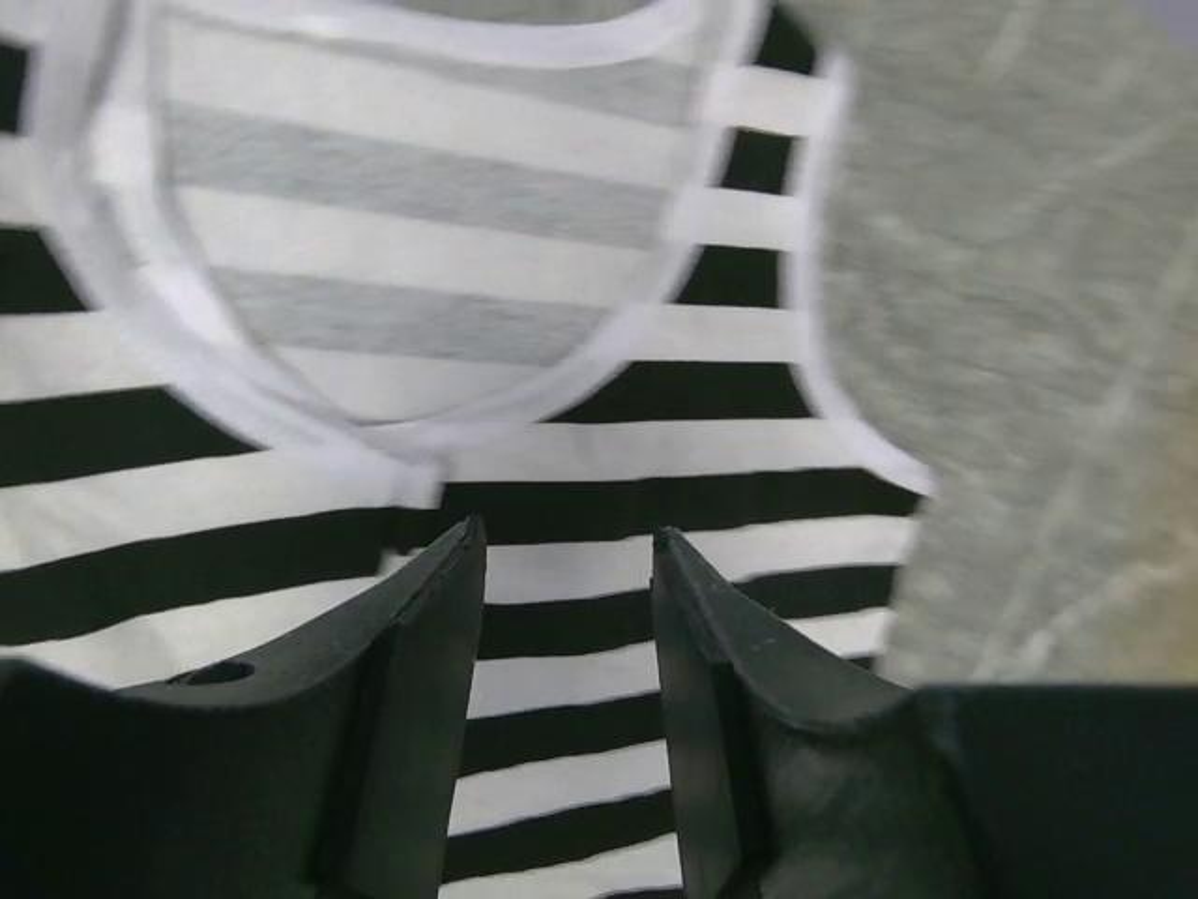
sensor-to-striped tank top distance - 198 mm
